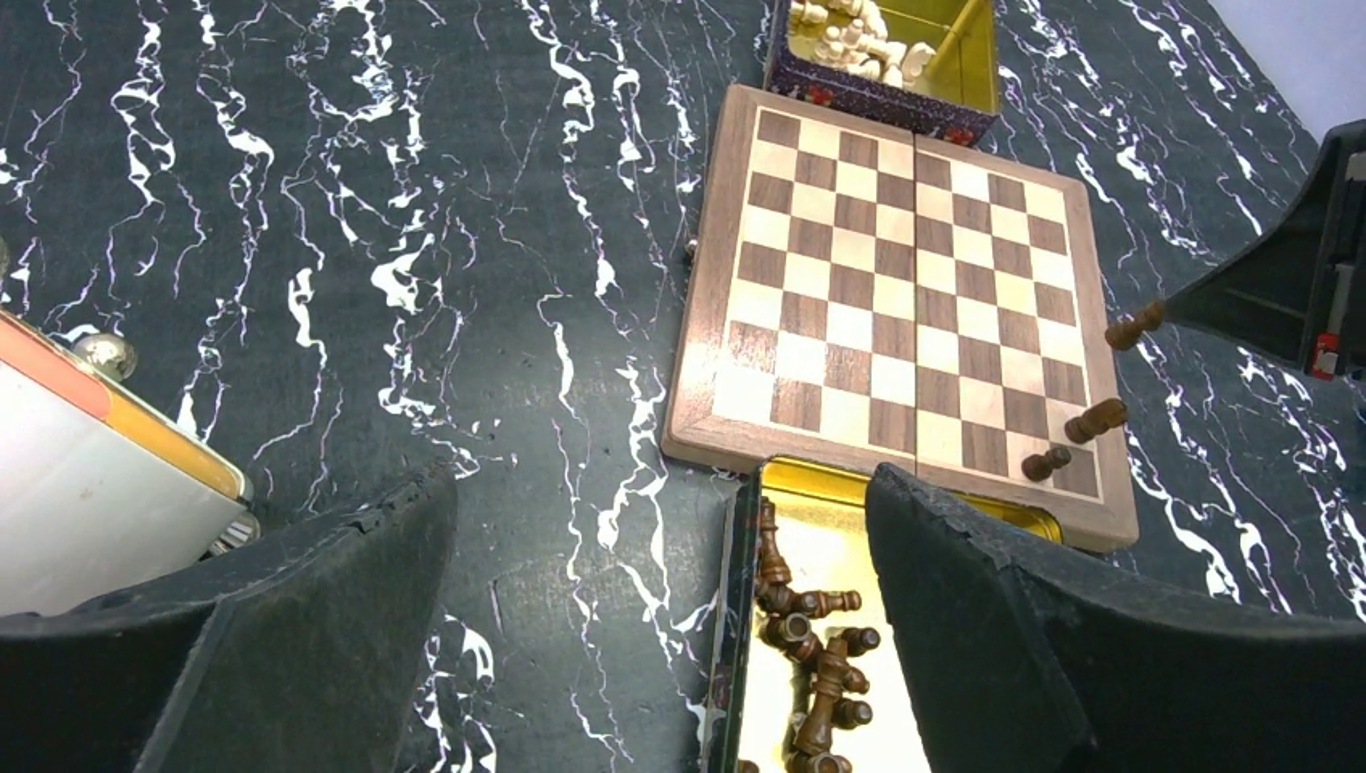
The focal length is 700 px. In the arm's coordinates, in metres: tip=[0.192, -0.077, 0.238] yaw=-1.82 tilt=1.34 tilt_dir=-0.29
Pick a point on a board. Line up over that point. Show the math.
Board: pixel (894, 338)
Where the gripper would land: (575, 624)
Gap right in the picture ≈ 0.183 m
Gap up in the picture ≈ 0.172 m
Picture right, in the arm's axes = (cos(yaw), sin(yaw)) = (cos(-1.82), sin(-1.82)) = (-0.247, -0.969)
Picture up, in the arm's axes = (-sin(yaw), cos(yaw)) = (0.969, -0.247)
Move = gap right · picture right + gap up · picture up = 0.183 · (-0.247, -0.969) + 0.172 · (0.969, -0.247) = (0.121, -0.220) m
New position = tip + move = (0.192, -0.077) + (0.121, -0.220) = (0.313, -0.297) m
Distance to move = √(0.121² + (-0.220)²) = 0.251 m
Lined up before moving (within 0.02 m)? 0.251 ≥ 0.02, so no
